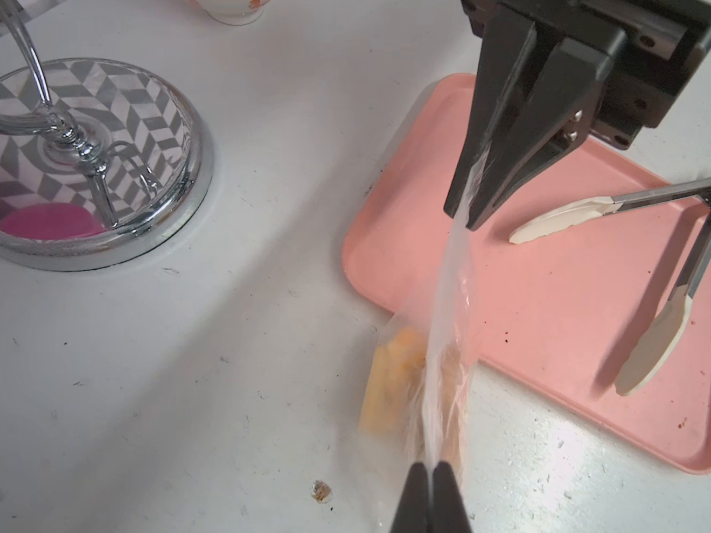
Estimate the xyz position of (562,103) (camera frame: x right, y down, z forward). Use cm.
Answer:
(8.1, -5.9, 12.9)

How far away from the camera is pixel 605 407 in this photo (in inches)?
9.25

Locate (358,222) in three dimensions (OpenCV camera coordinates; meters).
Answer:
(0.005, -0.031, 0.276)

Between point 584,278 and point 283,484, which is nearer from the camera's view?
point 283,484

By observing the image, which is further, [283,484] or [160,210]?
[160,210]

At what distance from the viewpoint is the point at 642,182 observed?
29.0cm

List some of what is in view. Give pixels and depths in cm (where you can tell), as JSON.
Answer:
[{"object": "crumb", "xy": [322, 491], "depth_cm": 22.3}, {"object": "clear resealable bag", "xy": [448, 323]}]

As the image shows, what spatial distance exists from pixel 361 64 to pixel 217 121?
0.436ft

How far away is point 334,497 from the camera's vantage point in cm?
22.1

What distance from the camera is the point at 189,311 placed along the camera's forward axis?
25.7 centimetres

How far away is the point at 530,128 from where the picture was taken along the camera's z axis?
13.9 centimetres

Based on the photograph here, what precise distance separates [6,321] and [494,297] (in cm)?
31.3

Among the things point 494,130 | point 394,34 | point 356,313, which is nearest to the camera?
point 494,130

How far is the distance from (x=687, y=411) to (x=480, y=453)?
0.163 metres

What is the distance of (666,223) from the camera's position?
27.8 centimetres

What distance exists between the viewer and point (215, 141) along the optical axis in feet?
0.986

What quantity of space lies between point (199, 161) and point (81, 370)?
14.5cm

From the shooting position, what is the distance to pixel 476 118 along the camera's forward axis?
0.494ft
